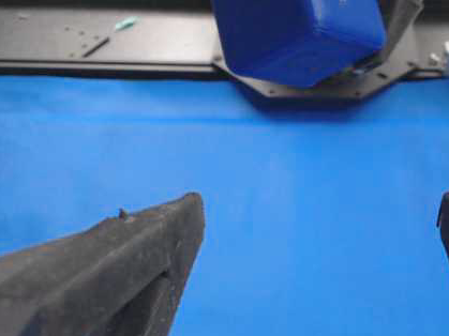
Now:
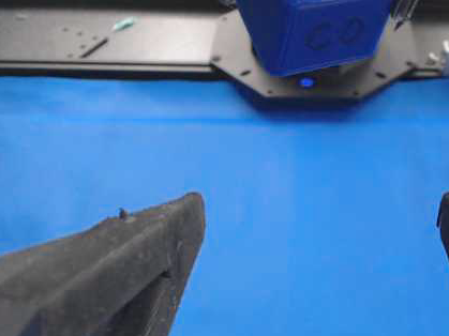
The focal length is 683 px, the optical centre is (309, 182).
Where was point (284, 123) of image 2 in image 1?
[285, 123]
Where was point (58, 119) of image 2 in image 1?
[59, 118]
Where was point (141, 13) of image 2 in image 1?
[142, 13]
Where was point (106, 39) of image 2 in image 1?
[107, 38]
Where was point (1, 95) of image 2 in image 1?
[2, 94]
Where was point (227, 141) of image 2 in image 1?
[228, 141]
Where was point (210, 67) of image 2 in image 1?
[212, 67]
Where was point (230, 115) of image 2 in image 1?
[231, 114]
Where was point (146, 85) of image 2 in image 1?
[147, 84]
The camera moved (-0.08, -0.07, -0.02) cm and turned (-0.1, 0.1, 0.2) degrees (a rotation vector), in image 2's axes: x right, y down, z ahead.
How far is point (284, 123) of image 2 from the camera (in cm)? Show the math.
Match in image 1: (285, 123)
Lens distortion: small
Without the rotation = (285, 123) rotated by (0.1, -0.1, -0.2) degrees = (284, 122)
Shift in y = 122 - 123 = -1 px, too small to triangulate
Estimated depth ~ 61.4 cm
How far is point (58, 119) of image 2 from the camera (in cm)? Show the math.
Match in image 1: (59, 118)
Lens distortion: small
Without the rotation = (59, 118) rotated by (0.1, -0.1, -0.2) degrees = (57, 118)
Shift in x = 57 - 58 = -1 px, too small to triangulate
Estimated depth ~ 61.5 cm
